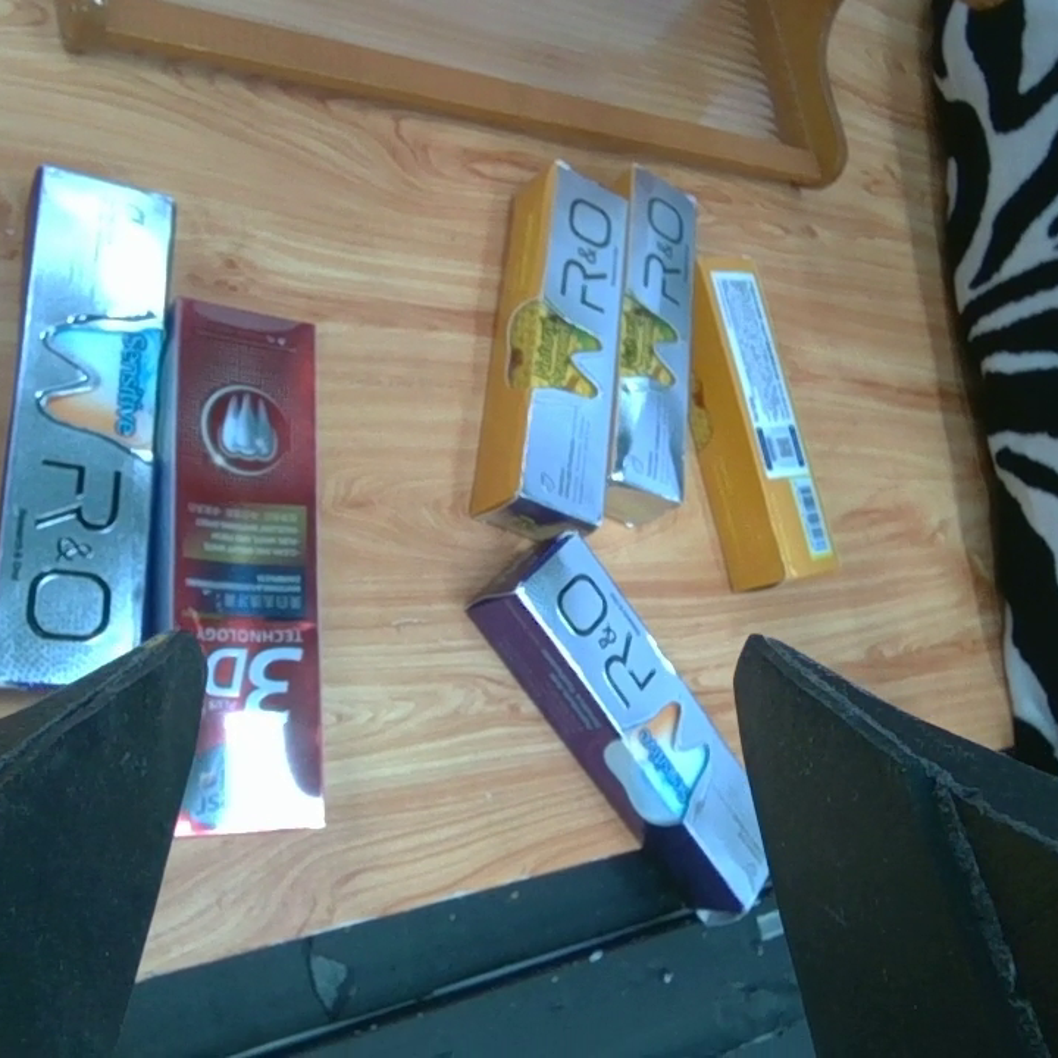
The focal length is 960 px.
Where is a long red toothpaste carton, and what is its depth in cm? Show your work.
Pixel: (234, 534)
Edges: (229, 309), (240, 832)
Size in pixels = sqrt((240 - 229)**2 + (832 - 309)**2) = 523 px
Real size ~ 19.2 cm
Depth = focal length * real size / size in pixels = 960 * 19.2 / 523 = 35.2 cm
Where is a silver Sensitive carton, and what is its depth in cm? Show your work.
Pixel: (71, 585)
Edges: (10, 427), (153, 440)
Size in pixels = sqrt((153 - 10)**2 + (440 - 427)**2) = 144 px
Real size ~ 4.6 cm
Depth = focal length * real size / size in pixels = 960 * 4.6 / 144 = 30.7 cm
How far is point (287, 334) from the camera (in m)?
0.37
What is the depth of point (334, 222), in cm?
44.8
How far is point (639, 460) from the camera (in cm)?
45.9
